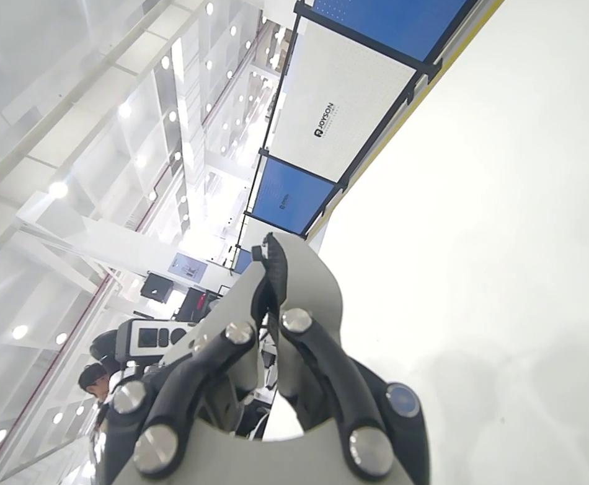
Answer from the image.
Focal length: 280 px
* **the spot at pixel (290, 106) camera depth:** 2233 millimeters
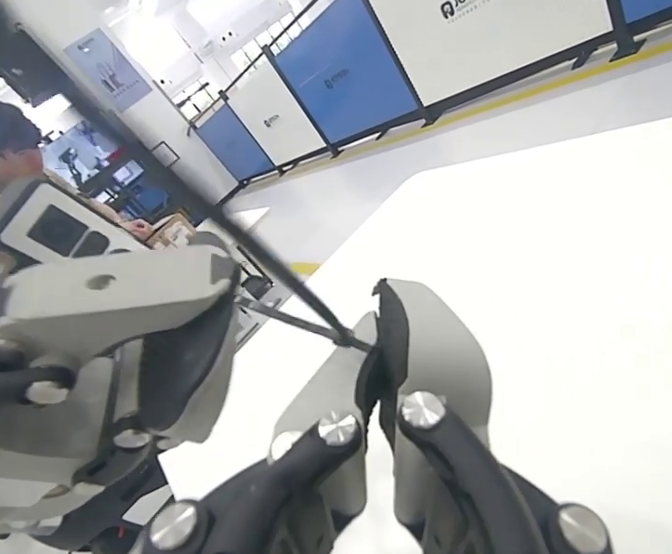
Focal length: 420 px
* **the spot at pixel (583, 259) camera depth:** 325 millimeters
